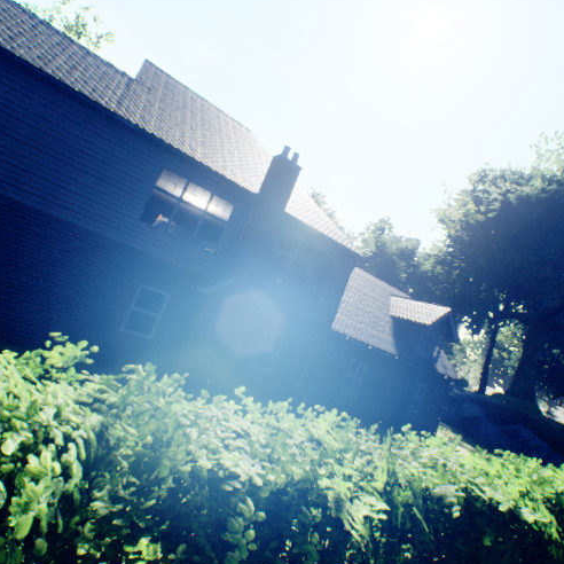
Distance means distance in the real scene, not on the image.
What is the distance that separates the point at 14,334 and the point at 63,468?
986 centimetres

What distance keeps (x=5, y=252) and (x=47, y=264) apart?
3.27 feet

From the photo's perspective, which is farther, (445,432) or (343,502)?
(445,432)

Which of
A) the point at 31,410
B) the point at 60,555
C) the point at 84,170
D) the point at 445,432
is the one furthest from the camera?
the point at 445,432

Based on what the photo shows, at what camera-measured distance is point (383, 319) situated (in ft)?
66.7

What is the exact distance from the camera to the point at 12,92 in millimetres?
9484

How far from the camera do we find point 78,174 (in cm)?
1053

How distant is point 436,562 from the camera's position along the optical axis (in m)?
4.91

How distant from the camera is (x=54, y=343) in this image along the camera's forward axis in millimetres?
10872

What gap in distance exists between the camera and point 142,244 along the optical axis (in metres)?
11.7

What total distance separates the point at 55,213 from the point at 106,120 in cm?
308

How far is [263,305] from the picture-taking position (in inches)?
529

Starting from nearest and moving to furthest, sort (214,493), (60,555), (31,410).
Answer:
1. (31,410)
2. (60,555)
3. (214,493)

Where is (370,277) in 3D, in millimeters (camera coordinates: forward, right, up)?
(23628, 5762, 321)

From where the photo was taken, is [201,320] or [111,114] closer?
[111,114]

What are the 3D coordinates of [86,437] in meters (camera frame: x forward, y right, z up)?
(2.56, -1.30, -1.03)

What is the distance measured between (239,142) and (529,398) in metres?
44.1

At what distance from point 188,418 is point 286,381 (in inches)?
492

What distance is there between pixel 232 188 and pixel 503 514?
1114 centimetres

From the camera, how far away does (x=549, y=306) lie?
40.9 meters

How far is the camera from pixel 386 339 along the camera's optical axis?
18813 mm

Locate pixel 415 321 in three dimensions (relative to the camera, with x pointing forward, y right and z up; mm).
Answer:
(19874, 7240, -2084)

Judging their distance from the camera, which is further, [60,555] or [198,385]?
[198,385]
